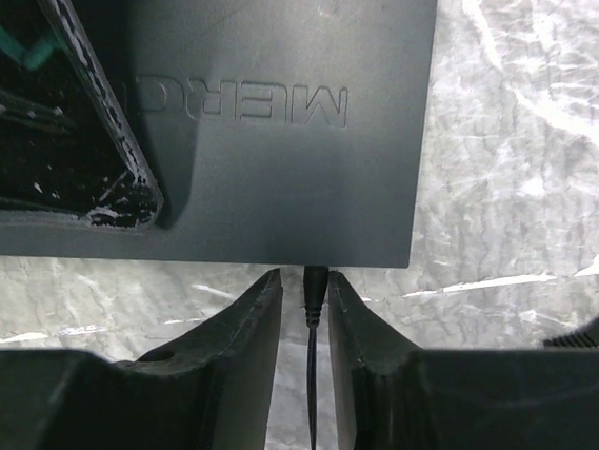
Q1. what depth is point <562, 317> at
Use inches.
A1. The camera is 7 in from point <562, 317>.

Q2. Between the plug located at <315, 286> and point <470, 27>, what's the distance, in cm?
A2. That's roughly 11 cm.

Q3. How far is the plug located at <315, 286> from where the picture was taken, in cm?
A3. About 14 cm.

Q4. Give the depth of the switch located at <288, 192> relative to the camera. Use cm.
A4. The switch located at <288, 192> sits about 13 cm away.

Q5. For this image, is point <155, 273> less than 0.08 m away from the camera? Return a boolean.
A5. False

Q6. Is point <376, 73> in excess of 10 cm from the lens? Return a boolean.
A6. True

